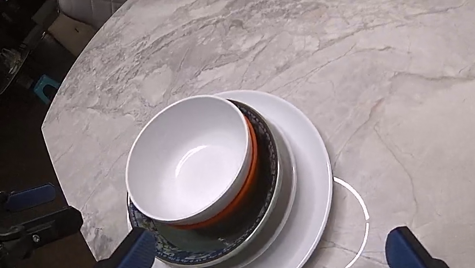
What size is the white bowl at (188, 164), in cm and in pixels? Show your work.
Real size ~ 10.8 cm
Opposite edges: (152, 217), (229, 101)
Size in the image = sqrt((229 - 152)**2 + (217 - 101)**2) = 139 px
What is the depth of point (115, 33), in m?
0.562
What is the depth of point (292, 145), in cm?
26.3
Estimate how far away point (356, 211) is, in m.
0.236
